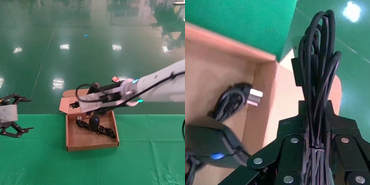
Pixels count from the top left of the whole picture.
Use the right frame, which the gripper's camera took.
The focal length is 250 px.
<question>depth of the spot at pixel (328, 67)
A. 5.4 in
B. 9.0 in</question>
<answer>A.</answer>
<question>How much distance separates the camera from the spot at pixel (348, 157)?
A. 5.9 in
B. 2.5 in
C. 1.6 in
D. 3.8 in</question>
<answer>D.</answer>
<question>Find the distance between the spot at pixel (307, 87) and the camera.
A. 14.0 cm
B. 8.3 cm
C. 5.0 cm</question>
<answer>A.</answer>
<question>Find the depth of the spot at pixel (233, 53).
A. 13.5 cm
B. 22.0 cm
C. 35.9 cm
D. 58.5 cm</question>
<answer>C.</answer>
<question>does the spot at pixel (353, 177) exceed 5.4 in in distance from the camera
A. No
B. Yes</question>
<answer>A.</answer>
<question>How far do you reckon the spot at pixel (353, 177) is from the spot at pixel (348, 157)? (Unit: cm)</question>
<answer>1.3 cm</answer>
